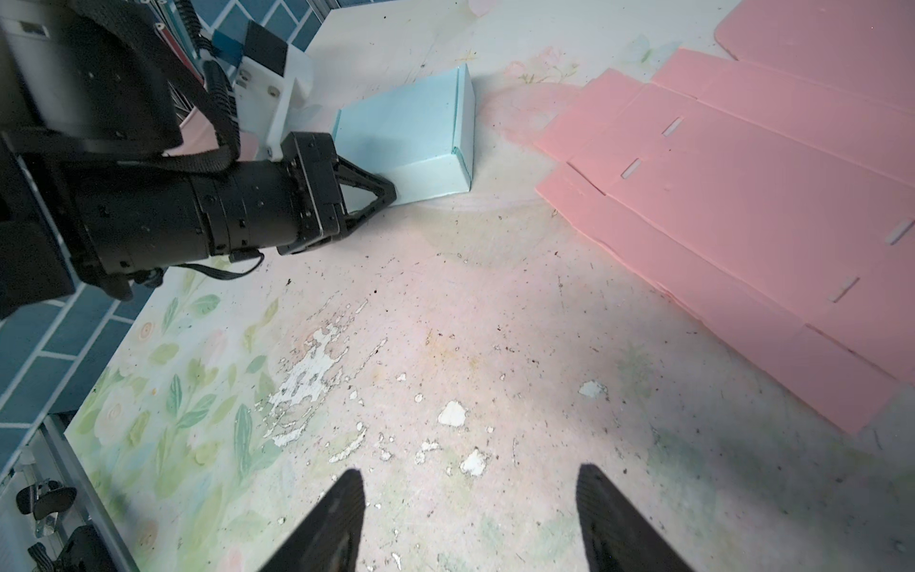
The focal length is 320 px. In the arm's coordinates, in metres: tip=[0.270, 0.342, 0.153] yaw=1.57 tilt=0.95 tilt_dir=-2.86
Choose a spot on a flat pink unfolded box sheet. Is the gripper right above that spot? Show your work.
Flat pink unfolded box sheet: pixel (742, 198)
Spot straight below the gripper: (539, 467)
Error right in the picture: about 0.157 m
Error up in the picture: about 0.158 m
Picture right, in the arm's axes = (cos(yaw), sin(yaw)) = (cos(1.57), sin(1.57)) = (0.001, 1.000)
Picture up, in the arm's axes = (-sin(yaw), cos(yaw)) = (-1.000, 0.001)
Move = error right * picture right + error up * picture up = 0.157 * (0.001, 1.000) + 0.158 * (-1.000, 0.001) = (-0.158, 0.157) m
Target = tip + move = (0.270, 0.342) + (-0.158, 0.157) = (0.112, 0.499) m
Distance to move = sqrt((-0.158)^2 + 0.157^2) = 0.223 m
Lined up (within 0.02 m)? 0.223 >= 0.02, so no
